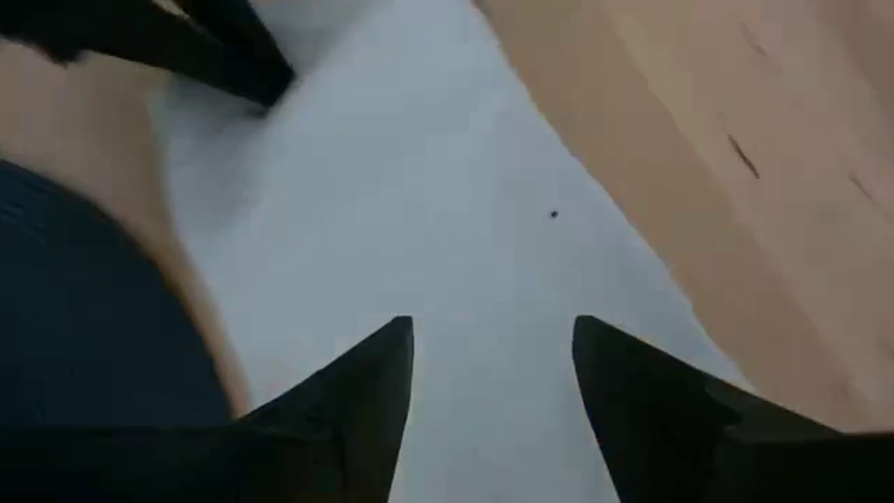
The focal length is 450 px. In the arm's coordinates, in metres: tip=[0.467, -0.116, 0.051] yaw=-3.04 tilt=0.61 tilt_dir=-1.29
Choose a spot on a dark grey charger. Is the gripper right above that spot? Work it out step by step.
Dark grey charger: at (84, 292)
Spot straight below the gripper: (495, 341)
Gap right in the picture: about -0.159 m
Gap up in the picture: about 0.019 m
Picture right, in the arm's axes = (cos(yaw), sin(yaw)) = (cos(-3.04), sin(-3.04)) = (-0.995, -0.101)
Picture up, in the arm's axes = (-sin(yaw), cos(yaw)) = (0.101, -0.995)
Move = gap right * picture right + gap up * picture up = -0.159 * (-0.995, -0.101) + 0.019 * (0.101, -0.995) = (0.160, -0.003) m
Target = tip + move = (0.467, -0.116) + (0.160, -0.003) = (0.627, -0.119) m
Length of the move = sqrt(0.160^2 + (-0.003)^2) = 0.160 m
Lined up (within 0.02 m)? 0.160 >= 0.02, so no
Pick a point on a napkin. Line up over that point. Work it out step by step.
Napkin: at (418, 210)
Spot straight below the gripper: (495, 341)
Gap right in the picture: about -0.028 m
Gap up in the picture: about 0.049 m
Picture right, in the arm's axes = (cos(yaw), sin(yaw)) = (cos(-3.04), sin(-3.04)) = (-0.995, -0.101)
Picture up, in the arm's axes = (-sin(yaw), cos(yaw)) = (0.101, -0.995)
Move = gap right * picture right + gap up * picture up = -0.028 * (-0.995, -0.101) + 0.049 * (0.101, -0.995) = (0.033, -0.046) m
Target = tip + move = (0.467, -0.116) + (0.033, -0.046) = (0.500, -0.162) m
Length of the move = sqrt(0.033^2 + (-0.046)^2) = 0.057 m
Lined up before moving (within 0.02 m)? 0.057 >= 0.02, so no
